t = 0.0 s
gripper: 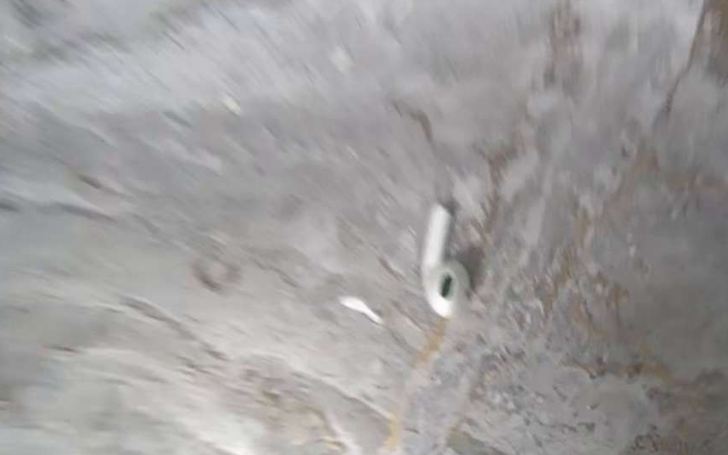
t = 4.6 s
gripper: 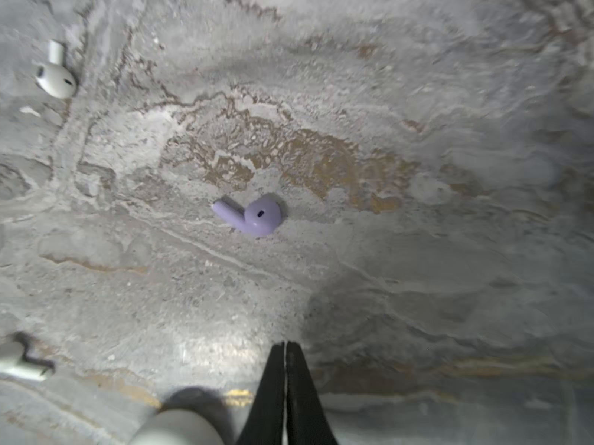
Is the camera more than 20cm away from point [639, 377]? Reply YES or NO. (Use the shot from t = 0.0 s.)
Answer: NO
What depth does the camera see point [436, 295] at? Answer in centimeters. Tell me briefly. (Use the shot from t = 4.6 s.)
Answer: 10.8cm from the camera.
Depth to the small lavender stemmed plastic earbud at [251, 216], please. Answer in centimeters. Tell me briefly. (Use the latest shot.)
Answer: Approximately 11.2cm.
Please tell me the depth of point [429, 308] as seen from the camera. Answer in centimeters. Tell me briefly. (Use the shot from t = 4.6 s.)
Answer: Point [429, 308] sits about 10.9cm away.
